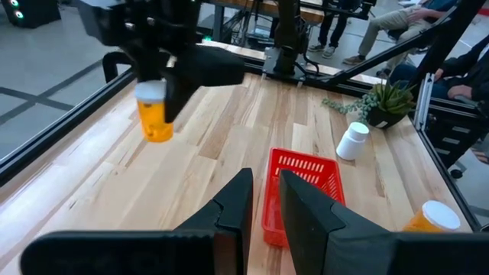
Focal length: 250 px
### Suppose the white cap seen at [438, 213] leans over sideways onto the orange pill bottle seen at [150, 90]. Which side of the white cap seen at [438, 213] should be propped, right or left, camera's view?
Left.

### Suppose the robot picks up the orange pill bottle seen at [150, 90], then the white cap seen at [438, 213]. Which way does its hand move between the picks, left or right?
Right.

